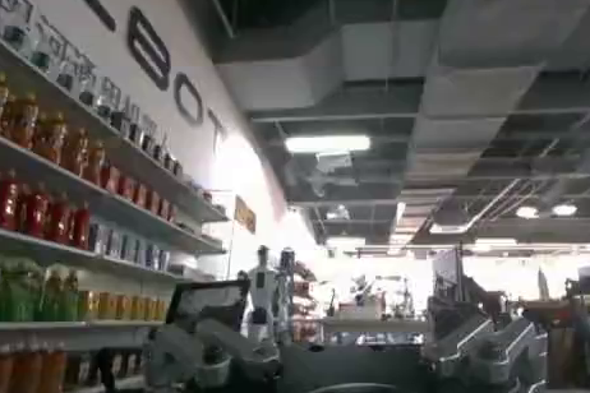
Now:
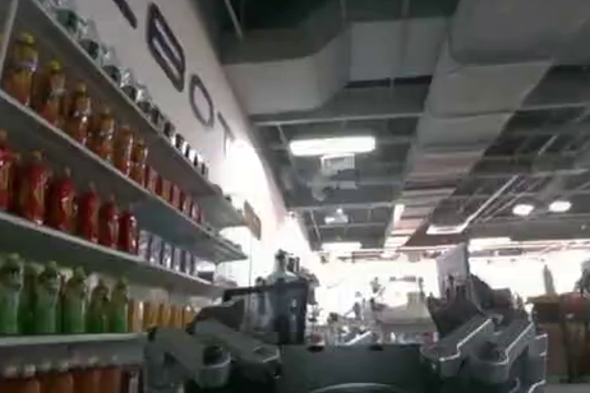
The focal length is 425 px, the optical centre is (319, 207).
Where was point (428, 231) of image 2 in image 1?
[432, 230]
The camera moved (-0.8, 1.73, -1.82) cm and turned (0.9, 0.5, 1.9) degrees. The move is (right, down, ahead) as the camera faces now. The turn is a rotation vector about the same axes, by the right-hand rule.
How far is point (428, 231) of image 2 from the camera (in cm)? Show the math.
Same point in image 1: (432, 230)
Lens distortion: small
Without the rotation = (432, 230) rotated by (-0.9, -0.5, -1.9) degrees = (429, 233)
Disparity in y = 233 − 231 = 2 px, too small to triangulate
Depth ≈ 404.8 cm
